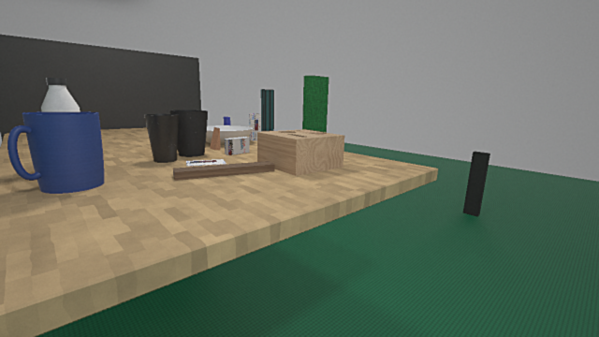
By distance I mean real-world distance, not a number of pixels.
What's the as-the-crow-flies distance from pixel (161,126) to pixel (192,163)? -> 10.3 centimetres.
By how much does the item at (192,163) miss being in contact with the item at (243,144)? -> 5.4 centimetres.
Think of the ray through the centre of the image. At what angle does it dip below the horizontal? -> 13 deg.
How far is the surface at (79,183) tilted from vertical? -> 5 deg.
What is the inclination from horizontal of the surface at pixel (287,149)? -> 90 deg.
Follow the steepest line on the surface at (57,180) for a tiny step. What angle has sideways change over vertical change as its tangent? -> 4 deg.
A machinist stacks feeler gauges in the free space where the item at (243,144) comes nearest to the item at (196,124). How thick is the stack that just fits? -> 4.7 centimetres.
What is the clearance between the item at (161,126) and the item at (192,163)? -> 2.6 centimetres.
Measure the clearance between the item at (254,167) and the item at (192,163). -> 7.3 centimetres.
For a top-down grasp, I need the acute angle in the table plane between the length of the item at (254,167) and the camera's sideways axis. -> 27 deg.
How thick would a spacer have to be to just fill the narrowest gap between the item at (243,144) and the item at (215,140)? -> 7.2 centimetres.
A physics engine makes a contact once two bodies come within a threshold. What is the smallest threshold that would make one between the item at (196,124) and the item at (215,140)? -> 5.4 centimetres.
